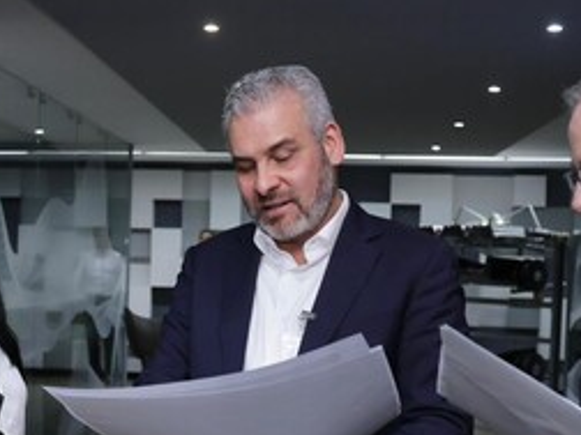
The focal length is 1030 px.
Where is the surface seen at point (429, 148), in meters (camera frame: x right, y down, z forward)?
(1.63, -0.81, 12.82)

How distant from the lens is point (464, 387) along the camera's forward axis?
57.1 inches

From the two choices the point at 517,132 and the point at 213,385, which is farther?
the point at 517,132

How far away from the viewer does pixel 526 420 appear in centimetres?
138

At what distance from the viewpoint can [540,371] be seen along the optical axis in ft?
34.8

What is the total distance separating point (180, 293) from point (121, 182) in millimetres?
9660

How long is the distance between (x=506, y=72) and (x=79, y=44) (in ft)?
9.49

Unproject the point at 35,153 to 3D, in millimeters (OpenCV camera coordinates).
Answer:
(-1940, -496, 7741)

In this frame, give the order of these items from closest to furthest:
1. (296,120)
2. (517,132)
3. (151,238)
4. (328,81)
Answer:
(296,120), (328,81), (517,132), (151,238)

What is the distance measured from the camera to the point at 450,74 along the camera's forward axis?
7.47 meters

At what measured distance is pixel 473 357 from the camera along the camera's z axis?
52.2 inches

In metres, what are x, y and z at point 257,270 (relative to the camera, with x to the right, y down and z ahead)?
(-0.06, 0.10, 1.93)

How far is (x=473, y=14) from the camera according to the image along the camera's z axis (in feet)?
18.6

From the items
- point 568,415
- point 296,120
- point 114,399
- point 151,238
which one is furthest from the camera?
point 151,238

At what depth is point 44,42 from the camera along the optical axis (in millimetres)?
6337

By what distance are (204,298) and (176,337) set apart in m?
0.11

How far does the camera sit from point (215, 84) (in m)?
7.70

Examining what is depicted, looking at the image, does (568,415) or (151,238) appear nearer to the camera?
(568,415)

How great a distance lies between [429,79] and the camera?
765cm

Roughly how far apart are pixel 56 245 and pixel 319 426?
678cm

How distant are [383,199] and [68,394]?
13.7 meters

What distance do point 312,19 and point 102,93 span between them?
3143mm
